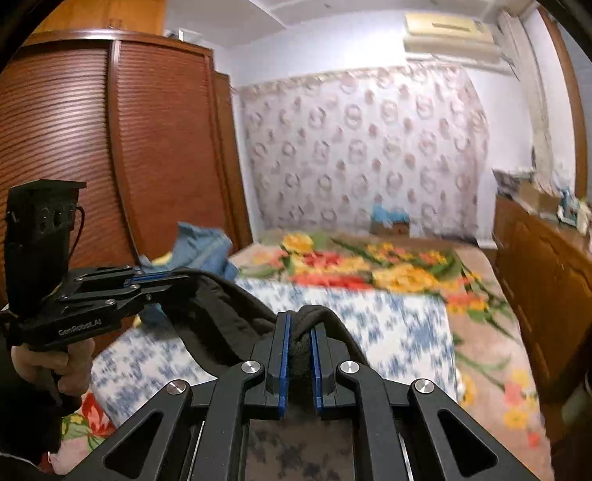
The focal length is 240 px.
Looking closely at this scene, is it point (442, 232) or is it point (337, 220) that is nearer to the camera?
point (442, 232)

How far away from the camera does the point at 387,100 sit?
1.77 metres

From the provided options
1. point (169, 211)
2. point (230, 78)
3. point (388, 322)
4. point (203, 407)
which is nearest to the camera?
point (203, 407)

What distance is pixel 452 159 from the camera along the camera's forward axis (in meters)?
1.72

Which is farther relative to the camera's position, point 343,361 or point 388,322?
point 388,322

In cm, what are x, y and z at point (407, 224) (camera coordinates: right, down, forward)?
(92.1, -14.6, 189.9)

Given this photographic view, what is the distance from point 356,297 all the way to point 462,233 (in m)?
1.91

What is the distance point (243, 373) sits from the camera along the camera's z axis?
0.07 meters

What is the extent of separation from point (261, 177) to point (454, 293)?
2082mm

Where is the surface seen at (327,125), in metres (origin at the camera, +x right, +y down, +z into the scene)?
(0.279, -1.050, 2.048)

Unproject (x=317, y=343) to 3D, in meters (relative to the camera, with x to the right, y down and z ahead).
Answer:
(0.008, 0.041, 0.093)

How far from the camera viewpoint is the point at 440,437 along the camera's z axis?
4.0 cm

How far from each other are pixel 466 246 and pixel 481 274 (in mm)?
367

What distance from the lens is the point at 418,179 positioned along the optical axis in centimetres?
191.9

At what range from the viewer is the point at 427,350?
1.220ft

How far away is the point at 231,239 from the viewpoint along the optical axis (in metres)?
1.59

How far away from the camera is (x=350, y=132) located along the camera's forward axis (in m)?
2.00

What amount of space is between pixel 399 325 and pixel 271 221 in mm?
2267

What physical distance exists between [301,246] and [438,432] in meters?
1.49

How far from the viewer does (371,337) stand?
1.414 feet

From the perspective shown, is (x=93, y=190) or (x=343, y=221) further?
(x=343, y=221)

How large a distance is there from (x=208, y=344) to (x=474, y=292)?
3.772 feet

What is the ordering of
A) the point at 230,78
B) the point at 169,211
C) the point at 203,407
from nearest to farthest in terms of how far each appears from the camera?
the point at 203,407
the point at 169,211
the point at 230,78
